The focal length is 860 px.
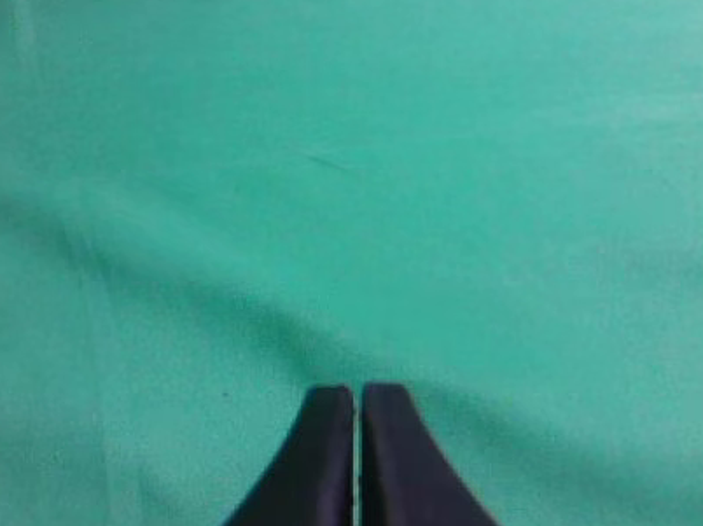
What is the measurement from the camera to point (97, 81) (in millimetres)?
402

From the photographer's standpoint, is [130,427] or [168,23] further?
[168,23]

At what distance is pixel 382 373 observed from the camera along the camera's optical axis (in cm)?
28.1

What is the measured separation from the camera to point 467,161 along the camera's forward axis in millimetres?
347

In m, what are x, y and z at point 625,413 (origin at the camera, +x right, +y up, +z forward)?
(0.083, -0.046, 0.266)

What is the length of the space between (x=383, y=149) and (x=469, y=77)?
60 mm

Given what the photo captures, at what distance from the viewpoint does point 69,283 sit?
0.32m

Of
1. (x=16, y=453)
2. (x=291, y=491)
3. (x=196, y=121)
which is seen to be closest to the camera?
(x=291, y=491)

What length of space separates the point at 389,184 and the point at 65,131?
14.8cm

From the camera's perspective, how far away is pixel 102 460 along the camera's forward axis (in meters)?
0.27

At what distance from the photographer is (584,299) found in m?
0.30

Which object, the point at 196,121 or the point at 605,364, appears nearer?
the point at 605,364

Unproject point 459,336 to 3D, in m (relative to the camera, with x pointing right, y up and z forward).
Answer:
(0.036, -0.025, 0.290)

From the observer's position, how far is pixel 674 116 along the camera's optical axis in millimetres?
354

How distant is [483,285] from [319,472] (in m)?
0.22

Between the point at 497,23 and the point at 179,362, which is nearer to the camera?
the point at 179,362

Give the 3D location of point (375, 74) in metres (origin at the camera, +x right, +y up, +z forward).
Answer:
(0.011, 0.086, 0.390)

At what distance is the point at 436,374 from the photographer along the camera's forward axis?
28.0cm

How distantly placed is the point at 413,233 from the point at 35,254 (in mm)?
144

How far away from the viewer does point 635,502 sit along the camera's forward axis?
0.25m

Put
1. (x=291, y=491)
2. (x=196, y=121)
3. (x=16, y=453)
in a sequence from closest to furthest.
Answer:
1. (x=291, y=491)
2. (x=16, y=453)
3. (x=196, y=121)

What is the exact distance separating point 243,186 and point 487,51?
0.13 meters

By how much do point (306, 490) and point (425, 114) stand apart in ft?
0.96
